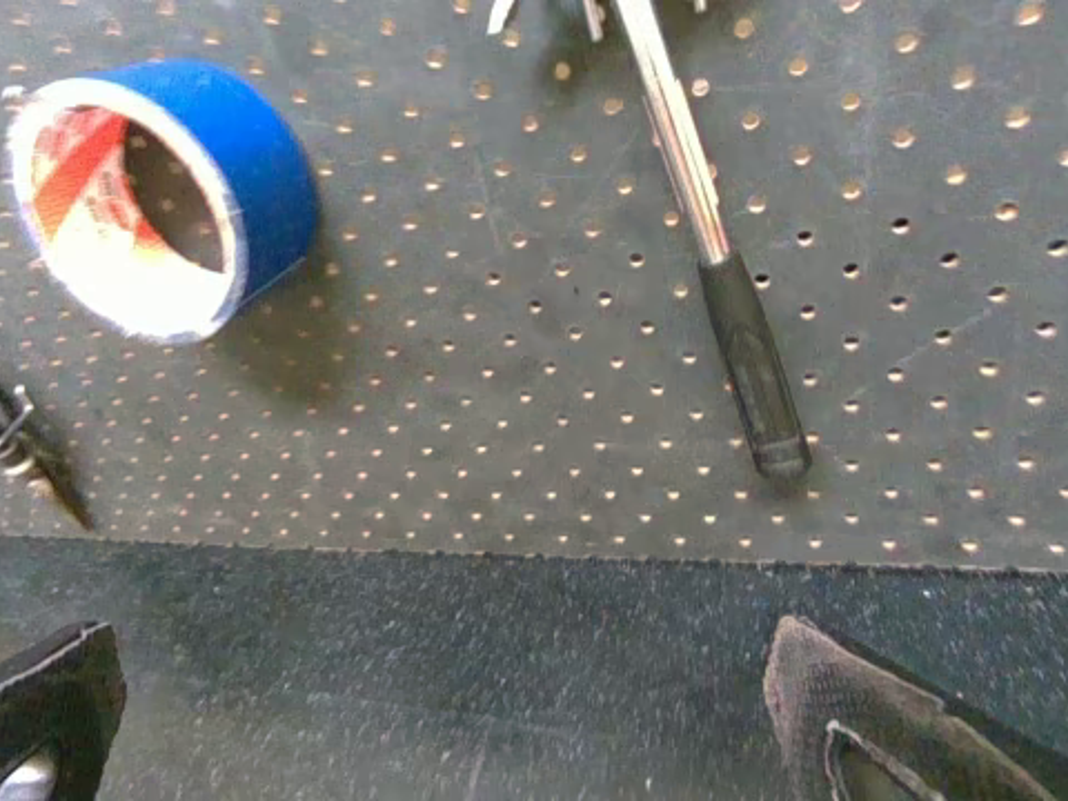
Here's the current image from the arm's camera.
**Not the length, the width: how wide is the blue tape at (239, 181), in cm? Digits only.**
10.0

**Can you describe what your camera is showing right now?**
A roll of blue tape and a metal tool with a black handle are on a dark surface covered in small holes, with the tips of my gripper at the bottom of the view.

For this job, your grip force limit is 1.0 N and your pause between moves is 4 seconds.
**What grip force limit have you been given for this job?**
My grip force limit is 1.0 N.

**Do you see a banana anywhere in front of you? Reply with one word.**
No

